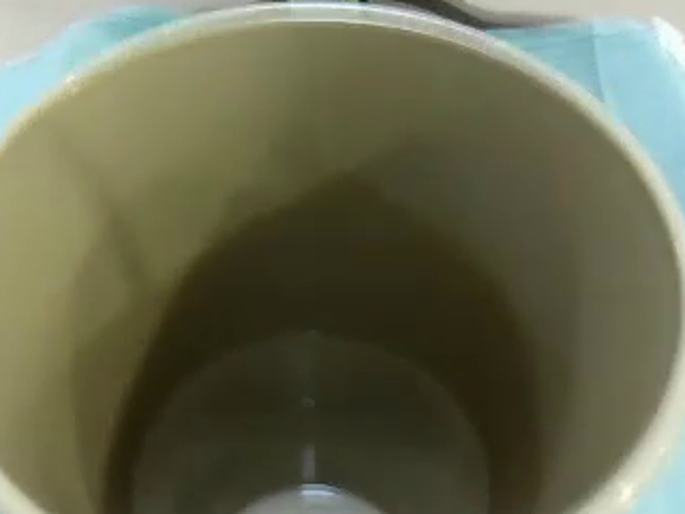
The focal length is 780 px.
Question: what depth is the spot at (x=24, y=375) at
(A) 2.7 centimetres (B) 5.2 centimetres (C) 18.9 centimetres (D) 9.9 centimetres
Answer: (D) 9.9 centimetres

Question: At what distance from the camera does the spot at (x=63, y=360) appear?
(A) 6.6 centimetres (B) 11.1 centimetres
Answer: (B) 11.1 centimetres

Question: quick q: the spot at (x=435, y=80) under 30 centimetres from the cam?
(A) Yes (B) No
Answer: (A) Yes

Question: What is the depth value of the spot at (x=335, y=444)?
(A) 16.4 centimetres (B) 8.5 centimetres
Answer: (A) 16.4 centimetres

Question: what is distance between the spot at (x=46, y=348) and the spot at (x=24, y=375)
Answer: 0.7 centimetres

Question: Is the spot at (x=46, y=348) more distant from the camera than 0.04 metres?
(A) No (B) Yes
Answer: (B) Yes

